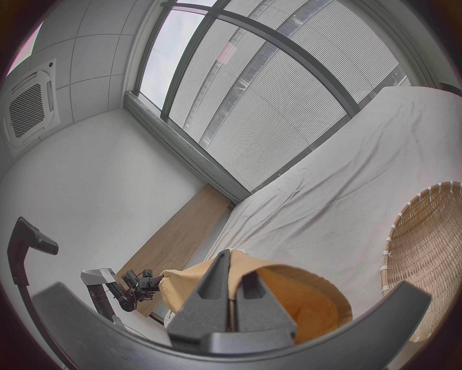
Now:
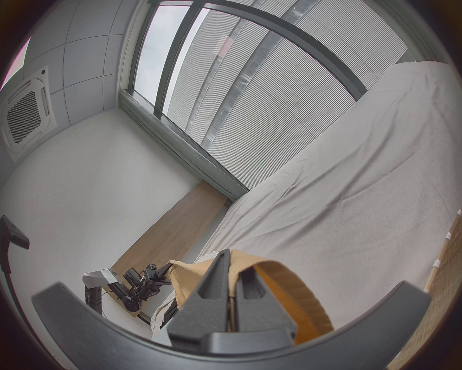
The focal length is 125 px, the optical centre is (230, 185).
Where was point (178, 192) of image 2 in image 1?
[185, 195]
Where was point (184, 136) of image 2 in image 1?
[191, 141]
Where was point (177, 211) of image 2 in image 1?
[186, 212]
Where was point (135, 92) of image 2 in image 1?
[141, 94]
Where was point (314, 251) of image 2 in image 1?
[320, 234]
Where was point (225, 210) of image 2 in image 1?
[229, 212]
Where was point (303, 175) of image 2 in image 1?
[305, 182]
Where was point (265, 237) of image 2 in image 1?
[278, 231]
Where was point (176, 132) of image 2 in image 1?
[183, 137]
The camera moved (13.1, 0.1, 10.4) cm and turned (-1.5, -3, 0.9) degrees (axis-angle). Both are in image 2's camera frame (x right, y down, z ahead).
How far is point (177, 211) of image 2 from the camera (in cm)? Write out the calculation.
Match in image 1: (186, 212)
Lens distortion: small
Corrected for the turn = (186, 212) rotated by (1.5, 3, -0.9) degrees = (194, 209)
Parallax in x = 194 - 177 = 17 px
Pixels from centre = 194 - 230 = -36 px
Depth = (focal length * move right - pixels from centre * move ahead) / parallax = (125 * 13.1 - (-36) * 10.4) / 17 = (1637.5 - (-374.4)) / 17 = 2011.9 / 17 = 118.3 cm
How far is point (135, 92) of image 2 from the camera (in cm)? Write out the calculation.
Match in image 1: (141, 94)
Lens distortion: too large to triangulate
Estimated depth: about 143.6 cm
